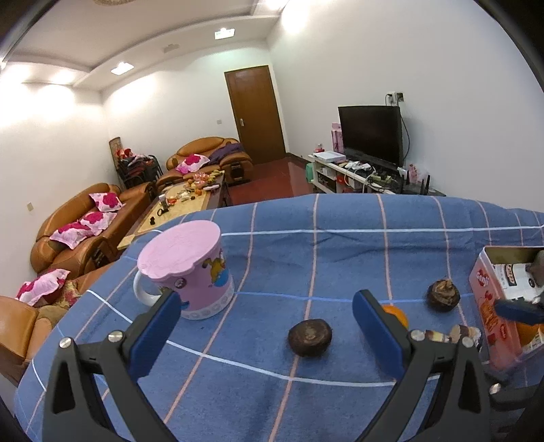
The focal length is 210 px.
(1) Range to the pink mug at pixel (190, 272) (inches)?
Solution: About 7.0 in.
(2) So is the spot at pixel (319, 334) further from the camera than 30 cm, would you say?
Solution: No.
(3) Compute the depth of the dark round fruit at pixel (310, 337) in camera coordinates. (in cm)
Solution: About 15.5 cm.
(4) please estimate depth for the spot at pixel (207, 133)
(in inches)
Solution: About 144.6 in.
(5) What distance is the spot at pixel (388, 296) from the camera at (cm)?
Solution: About 19.3 cm.
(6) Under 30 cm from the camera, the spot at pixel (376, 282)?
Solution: Yes.
